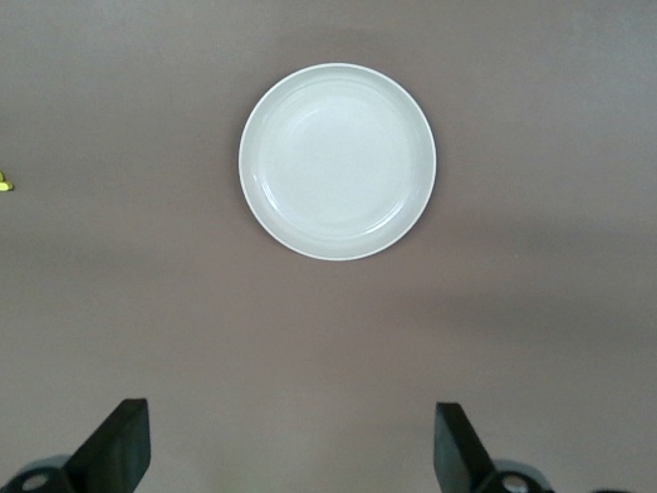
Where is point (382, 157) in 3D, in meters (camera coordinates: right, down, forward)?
(0.056, -0.092, 0.502)

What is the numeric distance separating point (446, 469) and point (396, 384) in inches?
18.30

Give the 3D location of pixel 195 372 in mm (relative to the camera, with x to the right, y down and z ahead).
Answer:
(-162, 153, 593)

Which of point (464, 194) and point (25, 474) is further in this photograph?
point (464, 194)

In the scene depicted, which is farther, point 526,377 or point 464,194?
point 526,377

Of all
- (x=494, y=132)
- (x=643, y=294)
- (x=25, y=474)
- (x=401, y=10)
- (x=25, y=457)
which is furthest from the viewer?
(x=25, y=457)

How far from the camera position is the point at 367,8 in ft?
1.529

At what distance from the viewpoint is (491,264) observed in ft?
1.762

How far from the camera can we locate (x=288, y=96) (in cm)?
48.2

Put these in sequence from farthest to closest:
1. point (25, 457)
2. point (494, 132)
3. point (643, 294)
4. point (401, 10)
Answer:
point (25, 457)
point (643, 294)
point (494, 132)
point (401, 10)

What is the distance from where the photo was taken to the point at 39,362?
598mm

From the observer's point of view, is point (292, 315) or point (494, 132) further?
point (292, 315)

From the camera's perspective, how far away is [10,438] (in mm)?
633

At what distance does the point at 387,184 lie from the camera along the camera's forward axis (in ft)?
1.674

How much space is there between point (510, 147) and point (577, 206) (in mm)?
98

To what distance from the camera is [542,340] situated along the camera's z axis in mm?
561

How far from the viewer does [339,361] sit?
58.0 cm

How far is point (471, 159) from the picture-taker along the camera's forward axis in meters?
0.505

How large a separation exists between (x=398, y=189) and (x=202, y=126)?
21.5 cm

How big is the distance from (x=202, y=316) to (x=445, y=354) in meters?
0.287

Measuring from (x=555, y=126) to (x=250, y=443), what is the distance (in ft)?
1.685

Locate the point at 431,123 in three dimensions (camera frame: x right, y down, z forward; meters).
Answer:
(0.106, -0.126, 0.496)

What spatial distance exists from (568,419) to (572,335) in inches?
4.44
